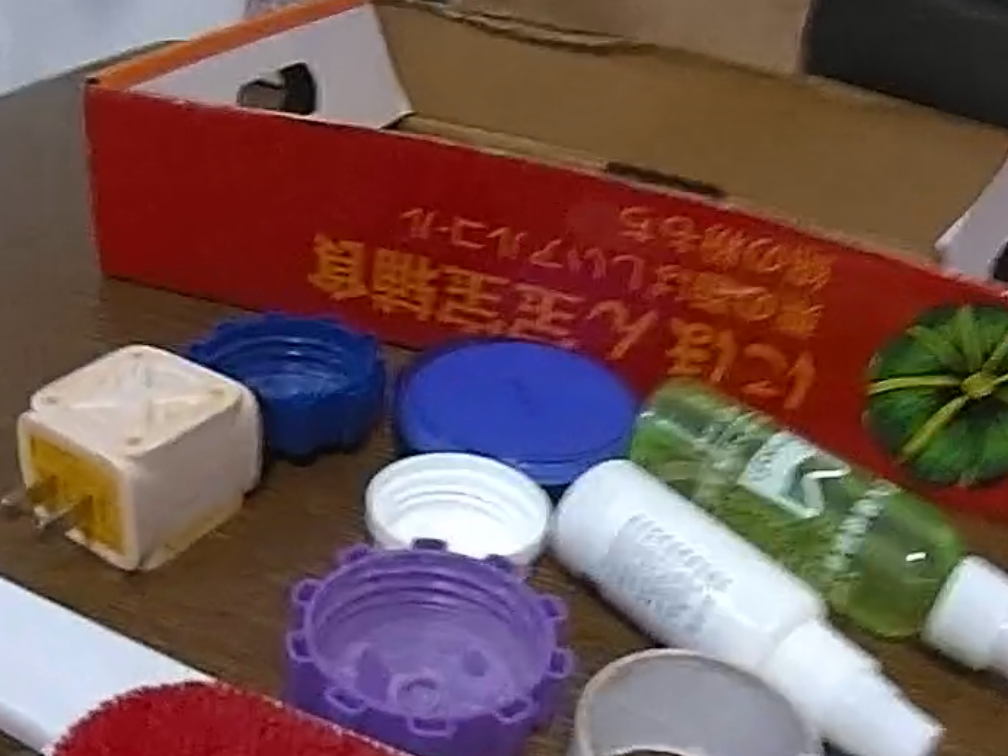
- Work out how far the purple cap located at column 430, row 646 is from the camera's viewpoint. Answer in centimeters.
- 20.7 cm
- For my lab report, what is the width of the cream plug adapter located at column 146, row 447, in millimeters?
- 56 mm
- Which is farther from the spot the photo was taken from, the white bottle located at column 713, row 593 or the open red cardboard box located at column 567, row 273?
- the open red cardboard box
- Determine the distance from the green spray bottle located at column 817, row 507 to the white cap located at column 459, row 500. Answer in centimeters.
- 8.4 cm
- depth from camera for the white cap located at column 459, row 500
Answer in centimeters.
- 24.9 cm
